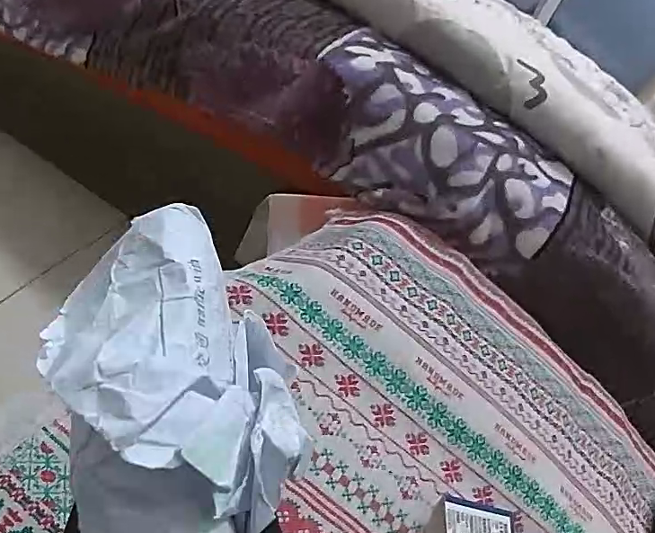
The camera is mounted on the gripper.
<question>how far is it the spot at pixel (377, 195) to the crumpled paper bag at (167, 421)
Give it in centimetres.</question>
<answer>44.6</answer>
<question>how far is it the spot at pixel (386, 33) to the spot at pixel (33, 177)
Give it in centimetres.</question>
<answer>51.0</answer>
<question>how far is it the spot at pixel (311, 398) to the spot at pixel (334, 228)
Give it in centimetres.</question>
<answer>18.4</answer>
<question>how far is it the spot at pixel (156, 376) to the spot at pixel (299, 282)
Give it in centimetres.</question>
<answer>27.6</answer>
